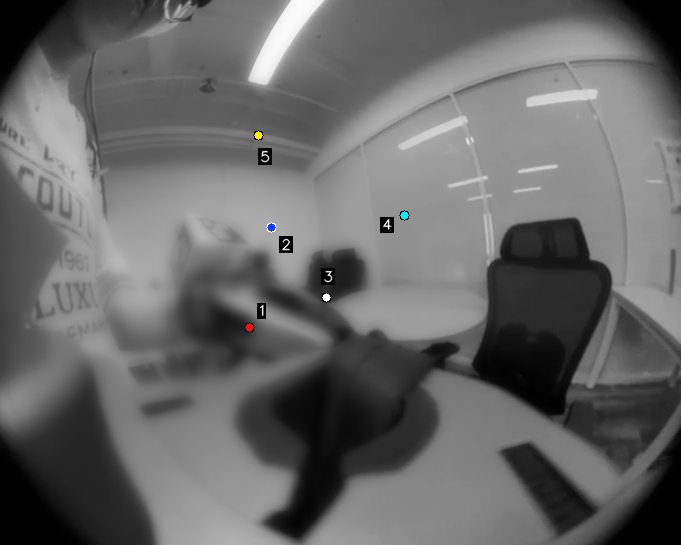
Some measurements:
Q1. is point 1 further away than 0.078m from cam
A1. yep

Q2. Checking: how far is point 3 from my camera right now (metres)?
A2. 2.31

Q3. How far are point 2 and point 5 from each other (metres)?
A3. 1.24

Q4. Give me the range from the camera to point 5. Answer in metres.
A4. 1.59

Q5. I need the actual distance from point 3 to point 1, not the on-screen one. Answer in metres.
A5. 2.22

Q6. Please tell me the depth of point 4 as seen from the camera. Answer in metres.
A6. 1.46

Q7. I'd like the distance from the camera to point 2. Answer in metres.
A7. 2.28

